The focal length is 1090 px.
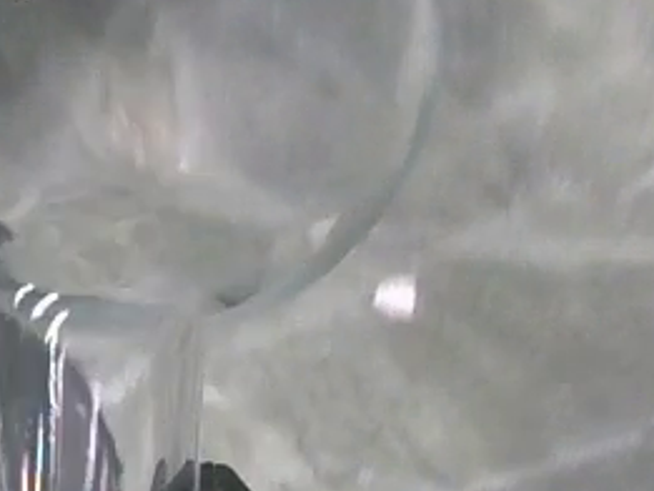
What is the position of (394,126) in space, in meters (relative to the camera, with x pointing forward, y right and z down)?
(0.243, 0.013, -0.025)

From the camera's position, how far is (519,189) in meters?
0.243

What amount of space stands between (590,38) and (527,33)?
0.012 meters

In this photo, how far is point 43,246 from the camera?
147 mm

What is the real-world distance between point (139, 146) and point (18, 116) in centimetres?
1.7

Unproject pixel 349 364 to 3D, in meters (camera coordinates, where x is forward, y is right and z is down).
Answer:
(0.255, 0.004, 0.028)

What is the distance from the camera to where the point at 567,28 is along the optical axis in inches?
9.32

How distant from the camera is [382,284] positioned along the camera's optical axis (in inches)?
9.90

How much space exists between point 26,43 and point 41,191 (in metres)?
0.020

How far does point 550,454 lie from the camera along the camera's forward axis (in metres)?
0.251

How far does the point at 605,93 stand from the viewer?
23.8 cm

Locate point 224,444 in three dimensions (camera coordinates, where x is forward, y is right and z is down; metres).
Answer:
(0.264, -0.026, 0.049)

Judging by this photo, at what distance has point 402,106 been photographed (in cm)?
24.2

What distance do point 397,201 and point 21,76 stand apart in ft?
0.383

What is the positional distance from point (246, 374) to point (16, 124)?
4.93 inches

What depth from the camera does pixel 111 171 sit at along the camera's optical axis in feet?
0.487

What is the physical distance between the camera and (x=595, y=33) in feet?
0.775
